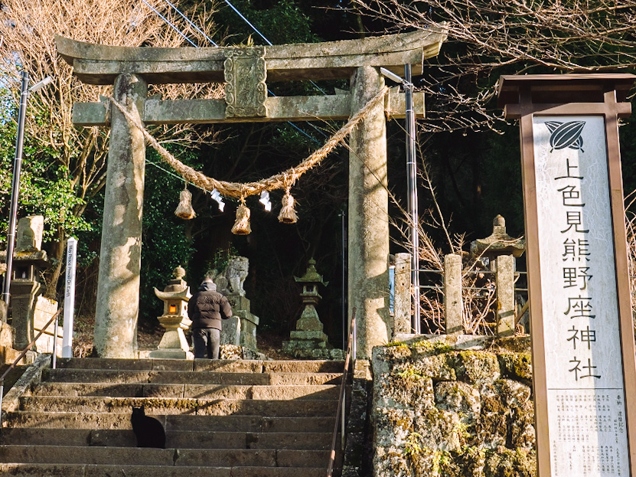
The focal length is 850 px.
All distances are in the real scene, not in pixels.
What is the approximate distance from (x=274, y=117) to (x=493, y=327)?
13.1 ft

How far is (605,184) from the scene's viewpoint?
591cm

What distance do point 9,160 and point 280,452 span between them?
34.7 feet

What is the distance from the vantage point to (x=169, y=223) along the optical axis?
63.2 feet

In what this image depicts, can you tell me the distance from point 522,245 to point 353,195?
2239 mm

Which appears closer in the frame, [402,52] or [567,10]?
[567,10]

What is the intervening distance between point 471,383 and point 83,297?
14.0 metres

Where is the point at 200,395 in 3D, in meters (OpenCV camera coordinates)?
(-1.23, 1.65, 9.00)

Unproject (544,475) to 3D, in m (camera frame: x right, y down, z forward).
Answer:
(1.43, 1.50, 5.37)

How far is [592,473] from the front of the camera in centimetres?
541

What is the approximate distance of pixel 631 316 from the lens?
5.61 meters

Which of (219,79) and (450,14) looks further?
(219,79)

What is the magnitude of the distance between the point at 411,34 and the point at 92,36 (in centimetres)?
821

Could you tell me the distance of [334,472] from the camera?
7.47m

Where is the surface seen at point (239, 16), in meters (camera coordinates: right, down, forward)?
(-1.81, -5.16, 19.69)

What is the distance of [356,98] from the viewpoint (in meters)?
11.1

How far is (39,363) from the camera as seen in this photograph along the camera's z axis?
31.7 feet

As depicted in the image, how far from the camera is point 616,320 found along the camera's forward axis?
5675mm

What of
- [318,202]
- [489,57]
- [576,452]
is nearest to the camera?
[576,452]

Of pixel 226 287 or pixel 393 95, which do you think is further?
pixel 226 287

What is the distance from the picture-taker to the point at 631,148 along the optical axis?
14.7 m

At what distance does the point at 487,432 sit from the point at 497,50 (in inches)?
132

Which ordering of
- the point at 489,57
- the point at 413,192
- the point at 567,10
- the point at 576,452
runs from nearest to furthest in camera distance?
the point at 576,452
the point at 567,10
the point at 413,192
the point at 489,57
